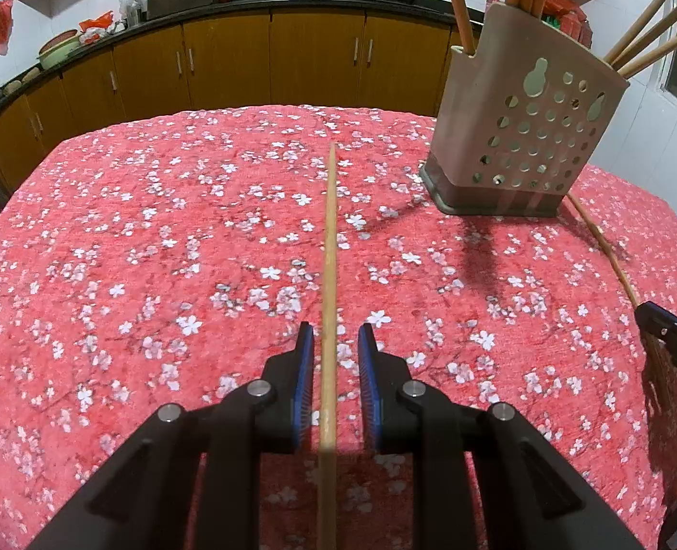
Which lies at a shorter distance from the camera: point column 270, row 23 or the beige perforated utensil holder at column 528, row 131? -> The beige perforated utensil holder at column 528, row 131.
Which lies at a shorter distance from the camera: point column 291, row 320 or the red blossom tablecloth at column 144, row 236? -> Point column 291, row 320.
Which lies at a shorter distance from the camera: point column 283, row 84 or point column 514, row 81? -> Point column 514, row 81.
Which lies at a shorter distance from the camera: point column 223, row 406 or point column 115, row 440? -> Point column 223, row 406.
Based on this photo, what's the distance between the beige perforated utensil holder at column 528, row 131 and the red blossom tablecloth at column 144, row 236? -> 25.6cm.
How far is point column 283, row 84 to point column 270, row 23? -> 29.3cm.
distance from camera to point column 339, row 201? -> 19.2cm.
